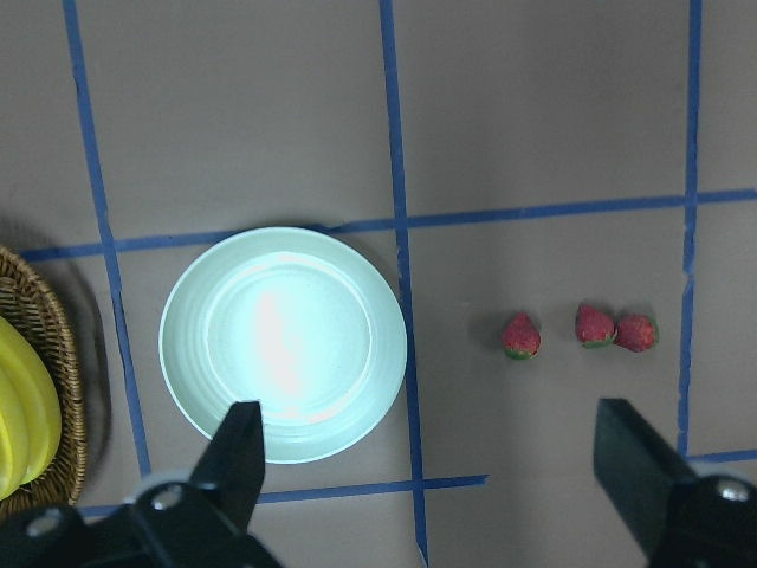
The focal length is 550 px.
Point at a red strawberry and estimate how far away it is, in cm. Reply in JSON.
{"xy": [522, 340], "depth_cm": 44.3}
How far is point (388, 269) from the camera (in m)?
0.457
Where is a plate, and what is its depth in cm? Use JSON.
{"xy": [282, 320], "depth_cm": 45.7}
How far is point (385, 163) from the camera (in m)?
0.440
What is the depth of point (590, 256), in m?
0.460
